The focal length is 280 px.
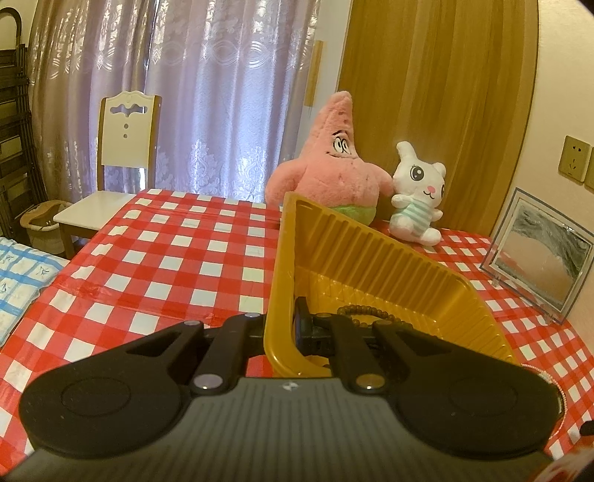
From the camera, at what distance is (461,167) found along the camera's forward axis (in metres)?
0.517

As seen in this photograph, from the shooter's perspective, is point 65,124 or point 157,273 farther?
point 65,124

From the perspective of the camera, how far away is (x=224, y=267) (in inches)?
13.57

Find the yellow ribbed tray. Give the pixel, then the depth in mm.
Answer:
(371, 252), 290 mm

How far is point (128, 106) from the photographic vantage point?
1082 mm

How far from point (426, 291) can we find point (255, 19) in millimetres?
1317

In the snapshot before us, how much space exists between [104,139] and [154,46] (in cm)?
53.7

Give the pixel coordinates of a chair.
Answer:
(126, 141)

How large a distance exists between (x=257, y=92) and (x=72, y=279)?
1179 millimetres

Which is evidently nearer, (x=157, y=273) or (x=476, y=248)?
(x=157, y=273)

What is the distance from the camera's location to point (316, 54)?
0.708m

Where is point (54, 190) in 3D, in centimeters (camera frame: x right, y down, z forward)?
(-156.7, -29.7, 132.6)

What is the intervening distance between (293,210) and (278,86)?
1.139 m

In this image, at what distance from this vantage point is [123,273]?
291mm

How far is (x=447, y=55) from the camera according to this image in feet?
1.314

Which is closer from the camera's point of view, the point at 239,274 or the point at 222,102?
the point at 239,274

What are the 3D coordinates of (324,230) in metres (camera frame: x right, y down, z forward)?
(0.035, -0.005, 0.285)

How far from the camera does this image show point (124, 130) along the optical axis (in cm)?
111.7

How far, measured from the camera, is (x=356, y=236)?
287 mm
